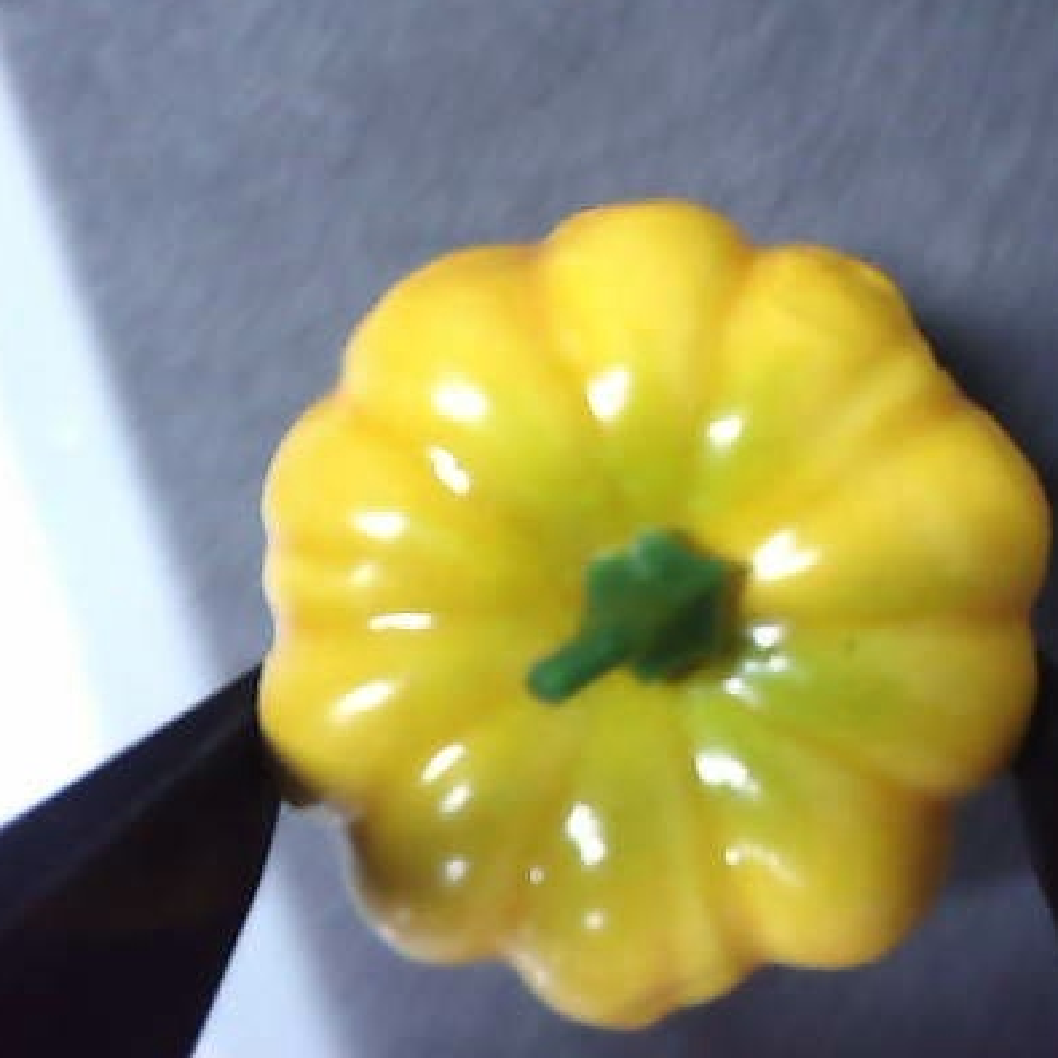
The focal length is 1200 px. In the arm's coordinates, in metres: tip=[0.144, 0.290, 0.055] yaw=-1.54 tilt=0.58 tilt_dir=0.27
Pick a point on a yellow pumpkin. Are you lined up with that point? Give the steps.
Yellow pumpkin: at (652, 577)
Spot straight below the gripper: (655, 701)
Gap right in the image ≈ 0.004 m
Gap up in the image ≈ 0.011 m
Image right, in the arm's axes = (cos(yaw), sin(yaw)) = (cos(-1.54), sin(-1.54)) = (0.031, -1.000)
Image up, in the arm's axes = (-sin(yaw), cos(yaw)) = (1.000, 0.031)
Move = gap right · image right + gap up · image up = 0.004 · (0.031, -1.000) + 0.011 · (1.000, 0.031) = (0.011, -0.004) m
Goal = tip + move = (0.144, 0.290) + (0.011, -0.004) = (0.155, 0.286) m
Length of the move = √(0.011² + (-0.004)²) = 0.012 m
Lined up (within 0.02 m)? 0.012 < 0.02, so yes
